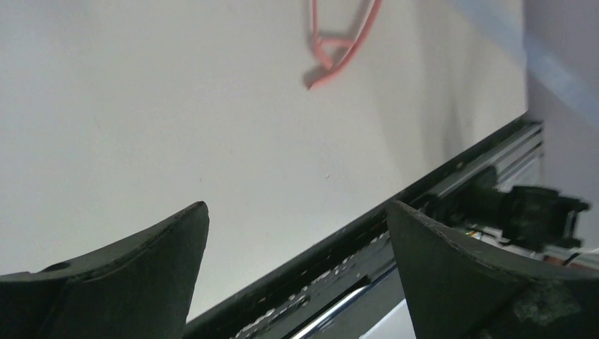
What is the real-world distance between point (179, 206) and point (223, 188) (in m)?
0.042

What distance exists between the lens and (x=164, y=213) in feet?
0.853

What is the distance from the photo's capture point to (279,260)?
1.079ft

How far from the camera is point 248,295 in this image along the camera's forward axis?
31.8 centimetres

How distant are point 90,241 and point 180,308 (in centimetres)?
16.8

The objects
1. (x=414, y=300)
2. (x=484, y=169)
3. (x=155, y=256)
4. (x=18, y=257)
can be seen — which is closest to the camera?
(x=155, y=256)

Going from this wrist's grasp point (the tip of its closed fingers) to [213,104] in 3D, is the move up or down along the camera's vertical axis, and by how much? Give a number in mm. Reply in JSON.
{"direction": "up", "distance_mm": 77}

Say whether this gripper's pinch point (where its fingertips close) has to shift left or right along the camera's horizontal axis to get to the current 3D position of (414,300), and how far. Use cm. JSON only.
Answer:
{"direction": "right", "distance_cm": 4.5}

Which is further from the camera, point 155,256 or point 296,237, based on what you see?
point 296,237

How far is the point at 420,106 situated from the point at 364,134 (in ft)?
0.375

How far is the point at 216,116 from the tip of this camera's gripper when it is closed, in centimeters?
16.0

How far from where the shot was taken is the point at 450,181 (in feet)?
1.616

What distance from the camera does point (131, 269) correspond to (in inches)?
3.18

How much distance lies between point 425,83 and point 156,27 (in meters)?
0.348

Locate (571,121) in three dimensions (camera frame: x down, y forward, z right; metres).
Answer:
(-0.100, 0.607, 0.546)

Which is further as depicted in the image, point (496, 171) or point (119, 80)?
point (496, 171)

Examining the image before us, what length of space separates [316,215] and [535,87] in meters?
0.598

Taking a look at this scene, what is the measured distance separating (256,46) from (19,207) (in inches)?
8.83

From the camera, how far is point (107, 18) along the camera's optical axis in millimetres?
222

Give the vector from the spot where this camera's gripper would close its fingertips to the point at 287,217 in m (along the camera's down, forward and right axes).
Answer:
(0.032, 0.179, -0.013)

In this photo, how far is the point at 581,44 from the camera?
55.3cm

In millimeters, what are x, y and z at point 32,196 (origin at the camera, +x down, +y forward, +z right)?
(18, 211, -189)

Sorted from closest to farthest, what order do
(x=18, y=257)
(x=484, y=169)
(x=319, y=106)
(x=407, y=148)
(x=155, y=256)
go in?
(x=155, y=256) < (x=18, y=257) < (x=319, y=106) < (x=407, y=148) < (x=484, y=169)

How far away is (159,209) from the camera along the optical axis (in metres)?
0.257

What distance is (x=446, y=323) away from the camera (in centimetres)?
9.0

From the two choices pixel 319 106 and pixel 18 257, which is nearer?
pixel 18 257

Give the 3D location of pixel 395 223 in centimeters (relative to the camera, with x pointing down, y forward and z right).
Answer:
(2.4, 13.6, 4.3)
